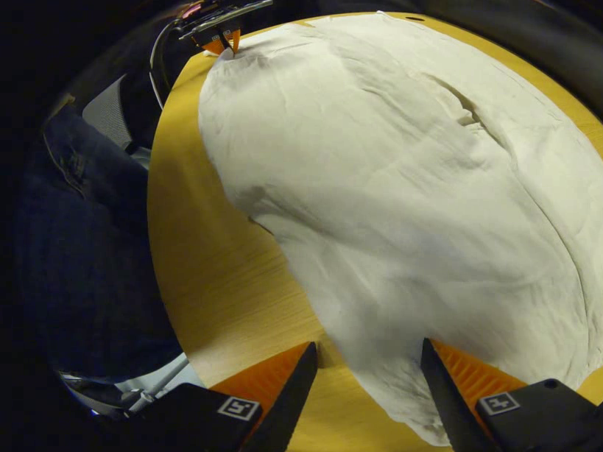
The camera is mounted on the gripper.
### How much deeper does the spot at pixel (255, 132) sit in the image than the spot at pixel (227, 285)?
about 3.0 cm

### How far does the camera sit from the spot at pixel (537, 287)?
about 9.1 cm

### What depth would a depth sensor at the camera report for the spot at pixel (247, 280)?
about 15.6 cm

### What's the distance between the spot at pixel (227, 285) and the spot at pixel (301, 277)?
about 5.8 cm

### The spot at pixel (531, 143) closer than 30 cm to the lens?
yes

